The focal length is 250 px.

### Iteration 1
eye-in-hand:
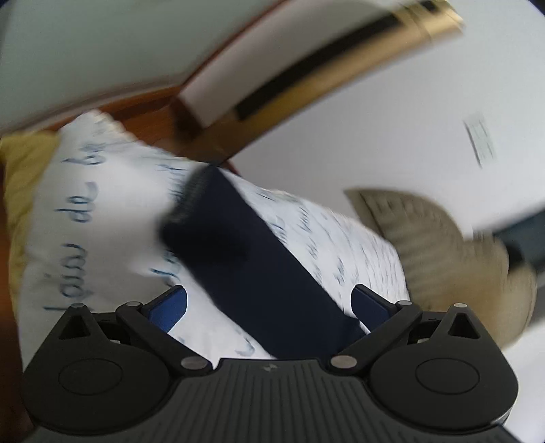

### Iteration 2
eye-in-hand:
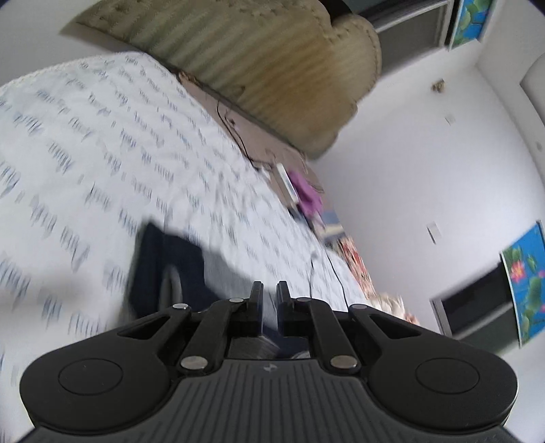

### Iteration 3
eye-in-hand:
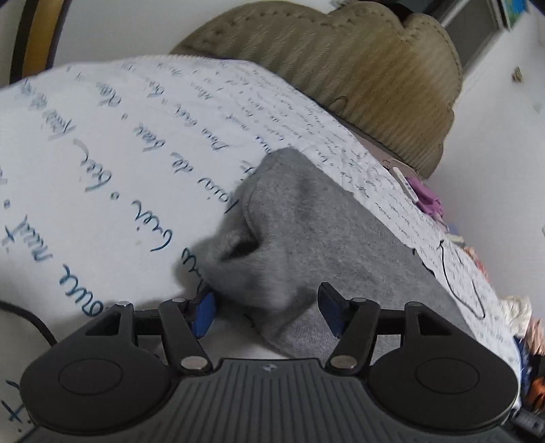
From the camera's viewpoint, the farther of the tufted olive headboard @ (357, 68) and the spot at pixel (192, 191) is the tufted olive headboard @ (357, 68).
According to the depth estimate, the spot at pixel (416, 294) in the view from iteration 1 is 100.3 centimetres from the camera.
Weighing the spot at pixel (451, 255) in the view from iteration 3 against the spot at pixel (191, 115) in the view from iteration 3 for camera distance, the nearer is the spot at pixel (191, 115) in the view from iteration 3.
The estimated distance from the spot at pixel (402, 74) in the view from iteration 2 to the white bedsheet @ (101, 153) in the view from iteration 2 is 201.9 centimetres.
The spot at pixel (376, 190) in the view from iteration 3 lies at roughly 43.5 centimetres from the camera.
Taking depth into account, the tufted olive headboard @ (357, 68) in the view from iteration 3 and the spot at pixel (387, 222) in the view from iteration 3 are 81.7 centimetres apart.
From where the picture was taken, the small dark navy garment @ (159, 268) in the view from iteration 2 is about 25.7 centimetres away.
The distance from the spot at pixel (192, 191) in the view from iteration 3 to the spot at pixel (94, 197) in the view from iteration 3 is 7.2 centimetres.
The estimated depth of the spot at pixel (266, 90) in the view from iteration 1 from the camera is 71.4 centimetres.
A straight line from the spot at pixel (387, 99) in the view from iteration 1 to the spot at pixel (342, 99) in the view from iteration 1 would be 15.7 centimetres long.
